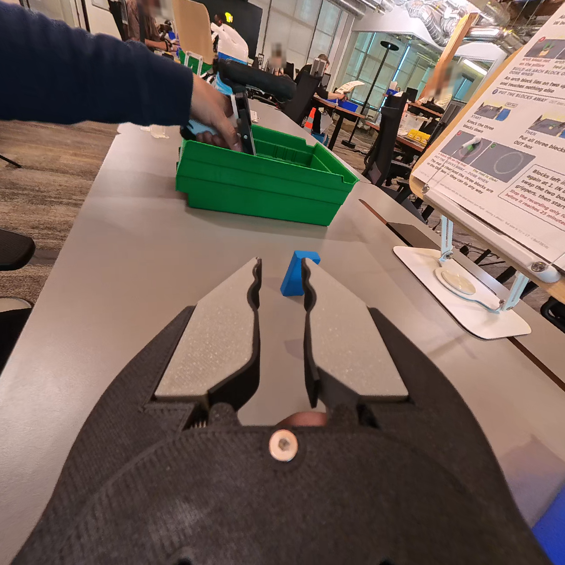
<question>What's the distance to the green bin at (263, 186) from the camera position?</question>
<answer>About 38.1 centimetres.</answer>
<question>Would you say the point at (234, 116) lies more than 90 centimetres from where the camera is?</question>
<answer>No</answer>
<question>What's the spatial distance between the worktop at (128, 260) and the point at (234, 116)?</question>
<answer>Estimated: 29.8 centimetres.</answer>
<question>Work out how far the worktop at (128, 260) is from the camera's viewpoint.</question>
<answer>That's 26.9 centimetres.</answer>
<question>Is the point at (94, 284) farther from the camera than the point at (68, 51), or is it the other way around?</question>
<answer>The point at (68, 51) is further away.</answer>
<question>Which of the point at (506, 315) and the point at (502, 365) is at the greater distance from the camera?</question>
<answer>Farther: the point at (506, 315)</answer>
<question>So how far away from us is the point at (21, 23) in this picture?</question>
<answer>Close to 25.4 centimetres.</answer>
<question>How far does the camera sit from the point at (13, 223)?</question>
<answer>I'd say 122.8 centimetres.</answer>
